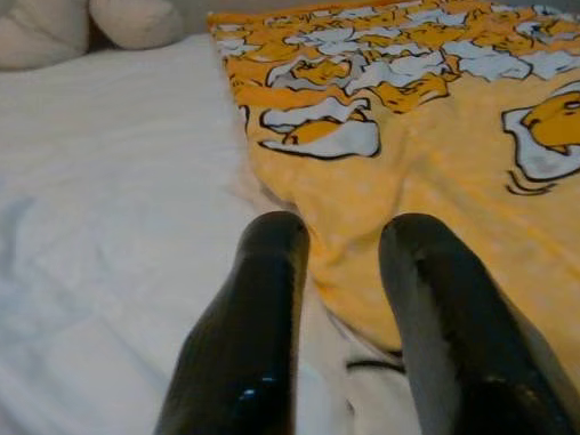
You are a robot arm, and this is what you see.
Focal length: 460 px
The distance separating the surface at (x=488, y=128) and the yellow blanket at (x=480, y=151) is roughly 6cm.
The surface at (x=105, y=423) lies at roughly 26cm from the camera.
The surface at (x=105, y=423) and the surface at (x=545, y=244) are 30cm apart.
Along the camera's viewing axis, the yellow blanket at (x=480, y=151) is 44cm out.
